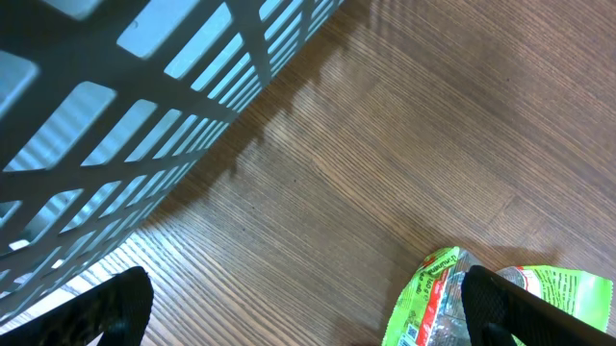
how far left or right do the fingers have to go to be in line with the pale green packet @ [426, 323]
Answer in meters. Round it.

Right by 0.10 meters.

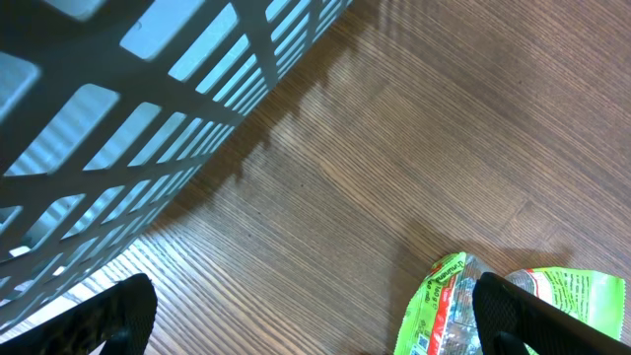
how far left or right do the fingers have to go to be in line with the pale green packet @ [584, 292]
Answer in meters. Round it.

Right by 0.23 meters.

